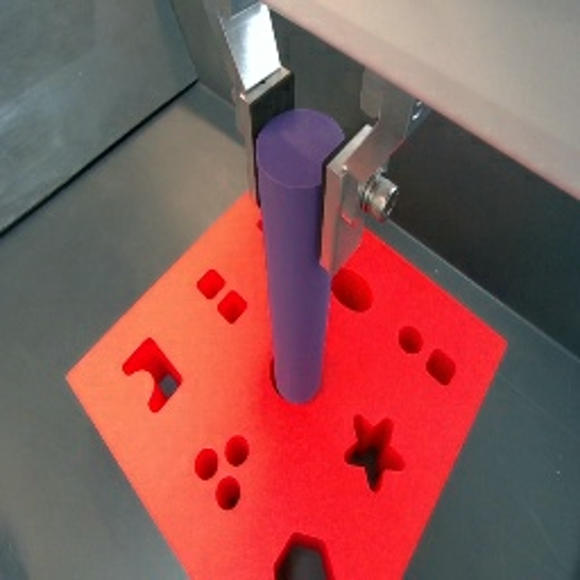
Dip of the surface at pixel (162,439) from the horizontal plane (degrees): 2
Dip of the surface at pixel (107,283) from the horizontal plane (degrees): 0
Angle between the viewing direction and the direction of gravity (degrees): 34
